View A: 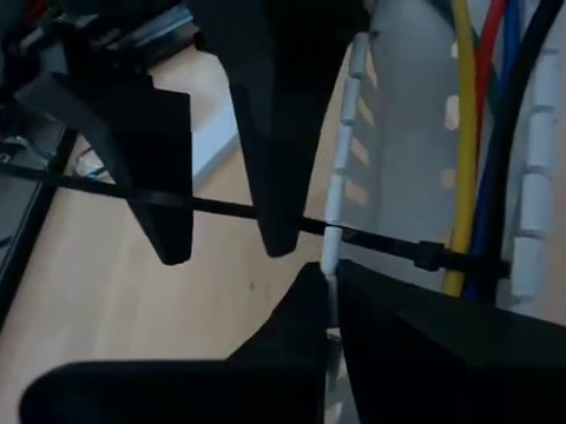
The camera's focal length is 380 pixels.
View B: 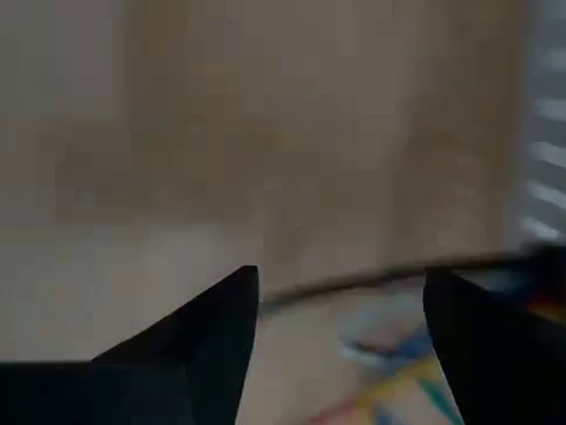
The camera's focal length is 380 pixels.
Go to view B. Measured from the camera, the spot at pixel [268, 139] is thirteen centimetres away.
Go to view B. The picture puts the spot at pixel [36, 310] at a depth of fourteen centimetres.
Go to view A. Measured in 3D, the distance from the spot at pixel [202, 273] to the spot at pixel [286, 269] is seven centimetres.
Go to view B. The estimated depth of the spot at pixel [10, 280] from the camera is thirteen centimetres.
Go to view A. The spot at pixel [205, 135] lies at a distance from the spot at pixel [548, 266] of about twenty-five centimetres.
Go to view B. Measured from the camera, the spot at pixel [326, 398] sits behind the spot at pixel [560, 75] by three centimetres.
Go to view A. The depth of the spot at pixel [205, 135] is thirty-one centimetres.
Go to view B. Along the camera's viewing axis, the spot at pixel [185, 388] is six centimetres out.
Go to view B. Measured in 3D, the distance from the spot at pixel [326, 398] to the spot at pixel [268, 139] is thirteen centimetres.
